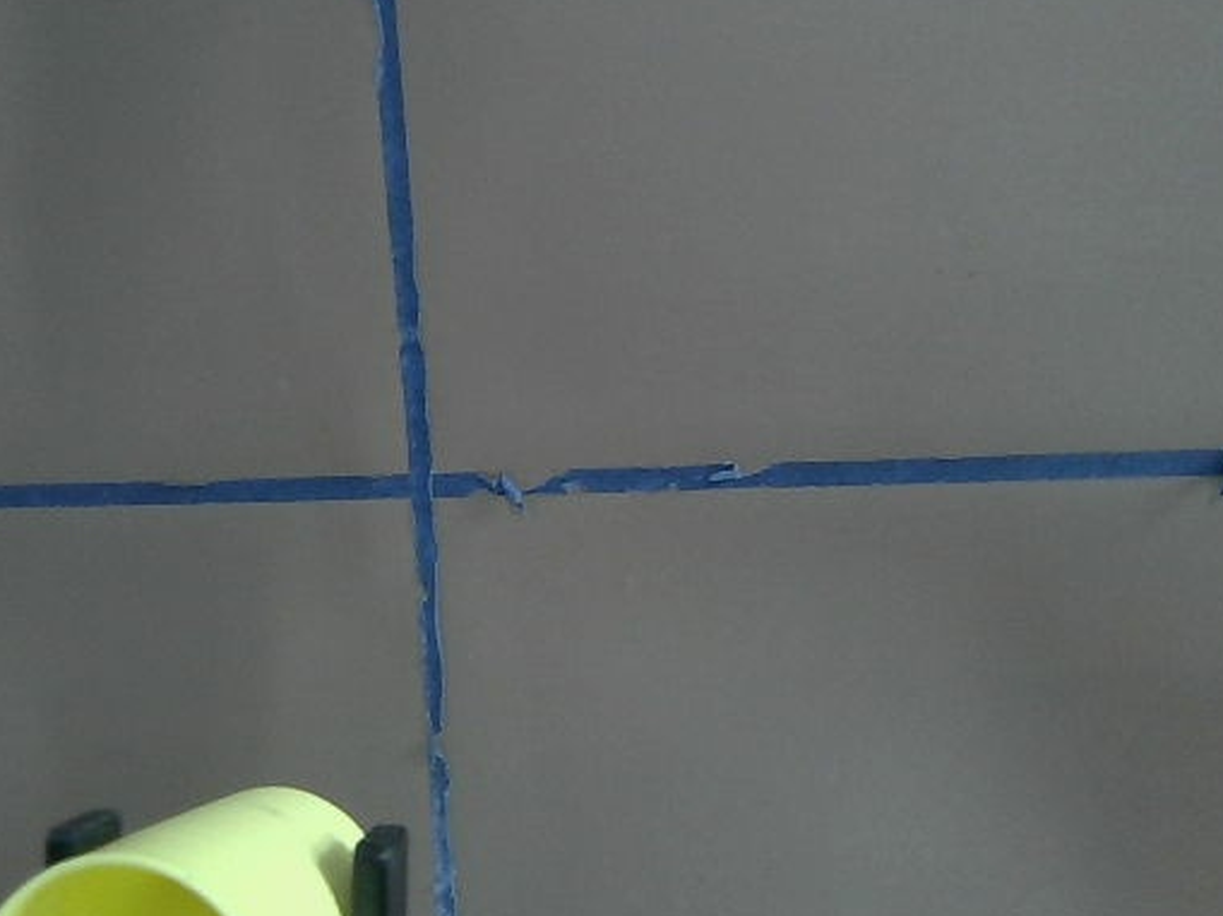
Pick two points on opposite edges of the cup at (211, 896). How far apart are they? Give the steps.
Actual span ≈ 7.0 cm
Edges: (13, 896), (349, 896)
Apparent span = 349 - 13 = 336 px
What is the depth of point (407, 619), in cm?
45.5
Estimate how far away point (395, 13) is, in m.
0.43
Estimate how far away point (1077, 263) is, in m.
0.41
